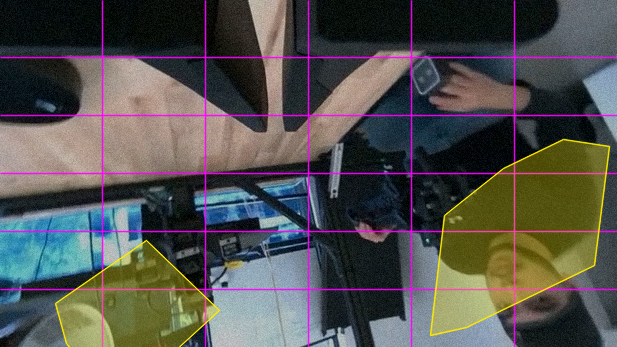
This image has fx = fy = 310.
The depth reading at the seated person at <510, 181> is 736 millimetres.
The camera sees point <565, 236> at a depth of 684 millimetres.
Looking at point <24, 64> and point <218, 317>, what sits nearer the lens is point <24, 64>.
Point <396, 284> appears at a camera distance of 2944 millimetres.
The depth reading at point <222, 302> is 2936 millimetres.
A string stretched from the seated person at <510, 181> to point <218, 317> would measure 2824 millimetres.
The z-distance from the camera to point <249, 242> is 1225 millimetres.
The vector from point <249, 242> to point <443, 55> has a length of 986 millimetres.
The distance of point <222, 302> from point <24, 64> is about 3023 millimetres.
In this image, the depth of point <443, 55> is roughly 450 millimetres.
